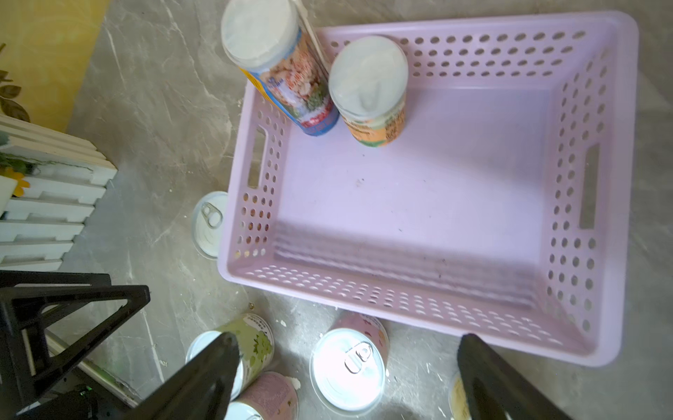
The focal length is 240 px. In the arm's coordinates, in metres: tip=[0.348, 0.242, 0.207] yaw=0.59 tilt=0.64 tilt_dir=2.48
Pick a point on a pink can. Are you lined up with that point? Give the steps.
Pink can: pixel (349, 359)
Going straight down, the gripper lands at: (381, 278)
Error right in the image ~ -0.028 m
Error up in the image ~ -0.067 m
Image right, in the arm's axes = (cos(yaw), sin(yaw)) = (cos(0.59), sin(0.59)) = (0.831, 0.556)
Image up, in the arm's axes = (-sin(yaw), cos(yaw)) = (-0.556, 0.831)
Move = error right * image right + error up * image up = -0.028 * (0.831, 0.556) + (-0.067) * (-0.556, 0.831) = (0.014, -0.071) m
Goal = tip + move = (0.348, 0.242) + (0.014, -0.071) = (0.362, 0.171) m
Distance to move = sqrt(0.014**2 + (-0.071)**2) = 0.072 m
Lined up (within 0.02 m)? 0.072 >= 0.02, so no
